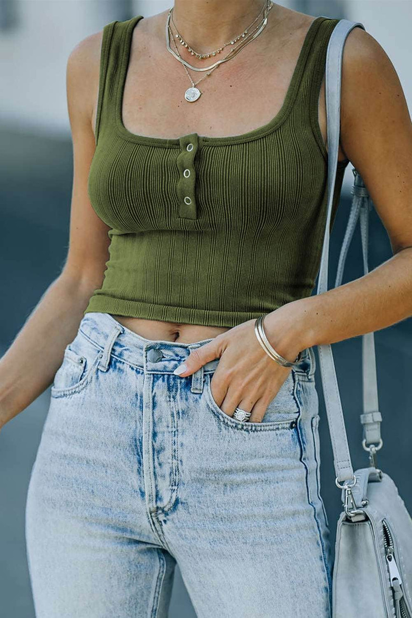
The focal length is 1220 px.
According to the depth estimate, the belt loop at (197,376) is 1.46 metres from the camera.
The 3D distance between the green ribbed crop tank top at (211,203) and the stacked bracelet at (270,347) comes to 0.19 metres.
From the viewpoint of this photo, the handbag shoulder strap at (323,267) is 1.50 metres away.
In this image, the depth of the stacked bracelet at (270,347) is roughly 1.46 metres.
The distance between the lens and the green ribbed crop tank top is 1.50 metres.
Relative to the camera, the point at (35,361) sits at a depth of 1.66 metres.
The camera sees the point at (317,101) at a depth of 1.51 metres.
